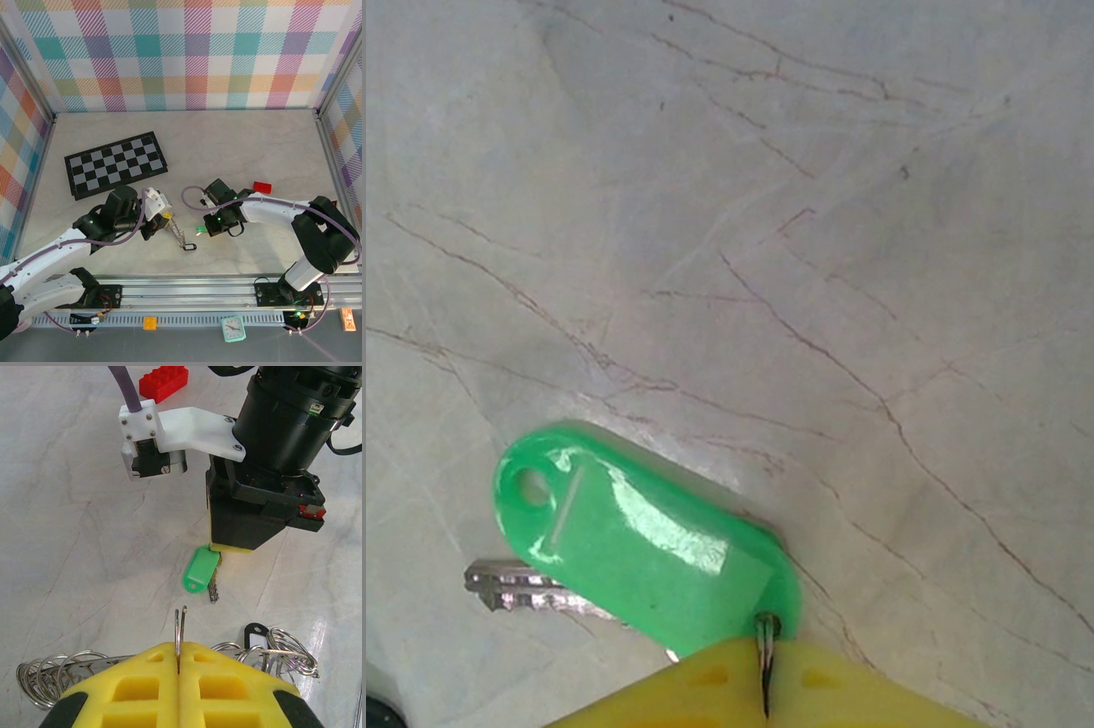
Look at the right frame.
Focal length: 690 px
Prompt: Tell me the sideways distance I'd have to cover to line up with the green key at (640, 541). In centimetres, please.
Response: left 1.8

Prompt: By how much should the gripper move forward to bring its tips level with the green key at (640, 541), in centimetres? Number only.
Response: 1.2

